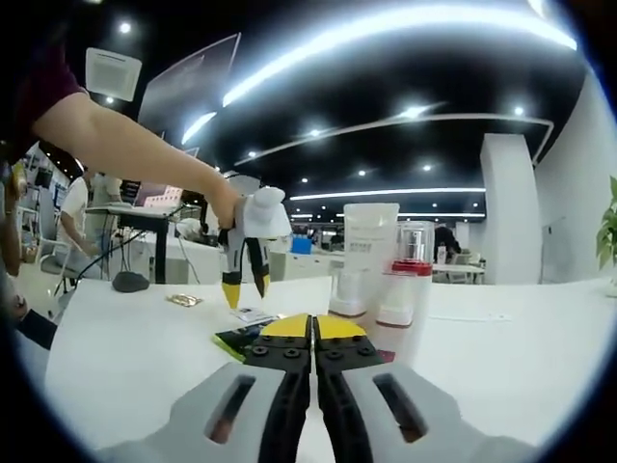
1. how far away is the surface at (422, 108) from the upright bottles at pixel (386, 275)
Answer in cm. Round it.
About 277 centimeters.
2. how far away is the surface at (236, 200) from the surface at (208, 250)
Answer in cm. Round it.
About 189 centimeters.
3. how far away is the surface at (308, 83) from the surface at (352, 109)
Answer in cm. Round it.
About 72 centimeters.
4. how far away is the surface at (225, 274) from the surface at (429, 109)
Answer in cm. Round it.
About 286 centimeters.
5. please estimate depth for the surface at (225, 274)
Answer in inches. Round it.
About 12 inches.
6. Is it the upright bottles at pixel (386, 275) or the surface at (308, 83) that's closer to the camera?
The upright bottles at pixel (386, 275).
